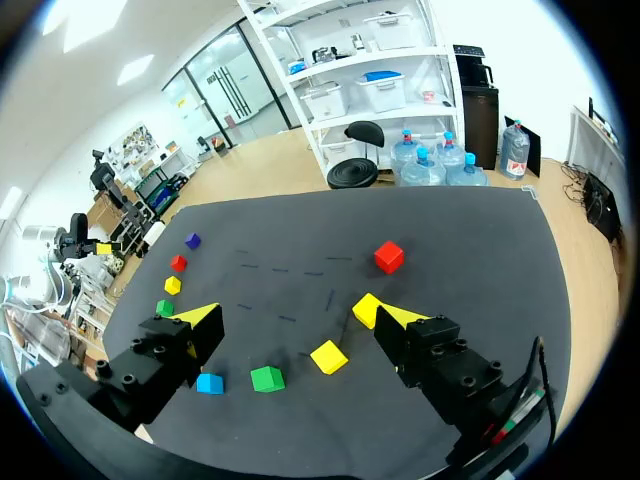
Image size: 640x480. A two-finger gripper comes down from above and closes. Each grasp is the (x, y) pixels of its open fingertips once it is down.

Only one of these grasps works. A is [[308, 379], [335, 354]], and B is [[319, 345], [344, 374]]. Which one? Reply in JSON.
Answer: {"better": "B", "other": "finger_hits_object"}

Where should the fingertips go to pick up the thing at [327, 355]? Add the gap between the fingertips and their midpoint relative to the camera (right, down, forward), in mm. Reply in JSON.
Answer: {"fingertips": [[315, 371], [348, 346]], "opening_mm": 53, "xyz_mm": [32, 157, 229]}

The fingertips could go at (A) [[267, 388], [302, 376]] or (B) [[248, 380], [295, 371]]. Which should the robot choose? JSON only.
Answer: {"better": "B", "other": "finger_hits_object"}

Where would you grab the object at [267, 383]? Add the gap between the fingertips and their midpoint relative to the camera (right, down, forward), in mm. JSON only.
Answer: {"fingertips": [[249, 373], [296, 389]], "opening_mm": 76, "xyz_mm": [-47, 199, 231]}

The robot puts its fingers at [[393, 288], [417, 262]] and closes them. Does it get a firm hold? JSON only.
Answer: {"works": false, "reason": "misses"}

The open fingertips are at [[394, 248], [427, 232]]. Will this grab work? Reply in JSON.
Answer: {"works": false, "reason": "finger_hits_object"}

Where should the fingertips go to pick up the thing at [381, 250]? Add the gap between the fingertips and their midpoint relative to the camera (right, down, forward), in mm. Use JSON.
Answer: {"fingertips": [[364, 266], [414, 255]], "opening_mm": 77, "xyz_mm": [122, 42, 294]}

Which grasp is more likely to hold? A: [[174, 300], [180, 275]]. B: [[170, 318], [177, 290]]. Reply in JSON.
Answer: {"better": "A", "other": "finger_hits_object"}

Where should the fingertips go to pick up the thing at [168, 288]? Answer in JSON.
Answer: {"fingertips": [[169, 297], [181, 277]]}

